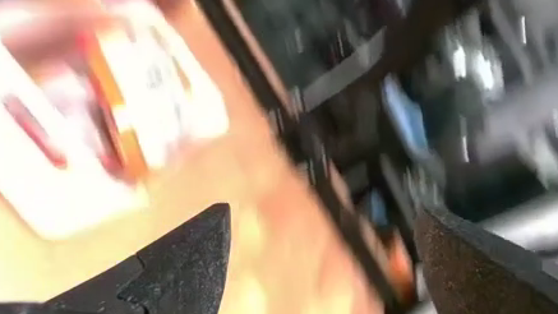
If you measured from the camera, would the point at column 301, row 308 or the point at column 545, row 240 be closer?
point at column 301, row 308
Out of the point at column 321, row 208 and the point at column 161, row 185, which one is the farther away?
point at column 321, row 208
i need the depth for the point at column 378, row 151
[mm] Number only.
1106
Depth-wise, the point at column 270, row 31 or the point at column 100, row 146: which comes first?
point at column 100, row 146
